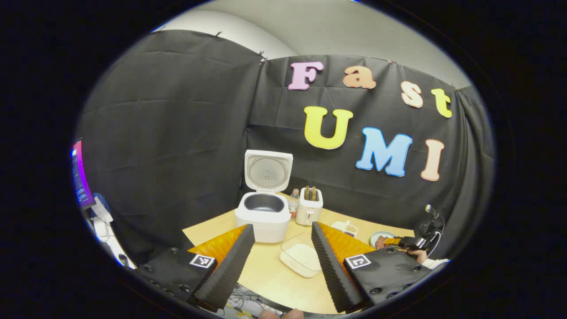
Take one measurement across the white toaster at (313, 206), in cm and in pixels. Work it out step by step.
Real span ≈ 13.3 cm
Endpoints: (298, 204), (322, 208)
Span in the image = √((322 - 298)² + (208 - 204)²) = 24 px
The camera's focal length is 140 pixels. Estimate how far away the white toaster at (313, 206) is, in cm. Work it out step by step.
Depth = focal length · real span / span in the image = 140 · 13.3 / 24 = 77.6 cm
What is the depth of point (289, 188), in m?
1.228
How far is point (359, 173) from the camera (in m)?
0.892
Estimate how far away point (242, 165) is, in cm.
131.4
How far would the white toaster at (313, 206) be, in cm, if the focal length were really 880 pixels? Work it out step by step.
Depth = focal length · real span / span in the image = 880 · 13.3 / 24 = 487.7 cm
